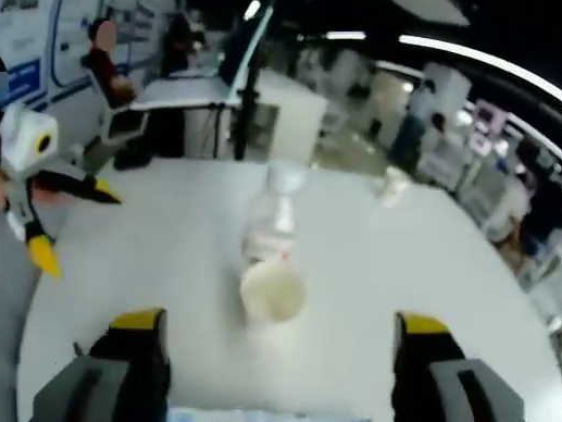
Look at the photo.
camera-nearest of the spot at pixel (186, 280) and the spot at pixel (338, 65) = The spot at pixel (186, 280)
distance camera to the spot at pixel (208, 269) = 310 mm
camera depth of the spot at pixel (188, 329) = 234 mm
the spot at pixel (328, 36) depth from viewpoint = 3534 mm
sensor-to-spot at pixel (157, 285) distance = 265 mm
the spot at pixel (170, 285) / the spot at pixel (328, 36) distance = 4936 mm
